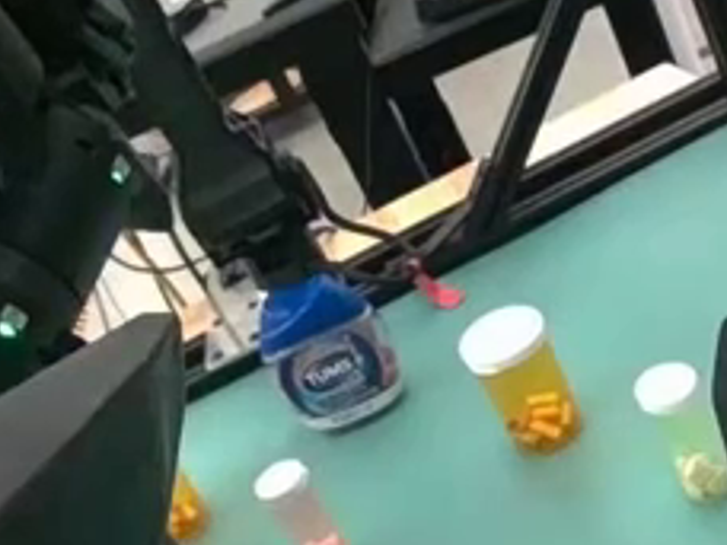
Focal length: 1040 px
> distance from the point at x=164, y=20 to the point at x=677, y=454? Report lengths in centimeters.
38.1
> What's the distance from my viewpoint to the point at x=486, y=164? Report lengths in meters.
0.736
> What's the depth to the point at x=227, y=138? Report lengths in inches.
26.0
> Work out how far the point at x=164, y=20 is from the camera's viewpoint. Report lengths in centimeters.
61.7
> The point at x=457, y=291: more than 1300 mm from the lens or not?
No
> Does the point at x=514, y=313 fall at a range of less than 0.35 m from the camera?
No
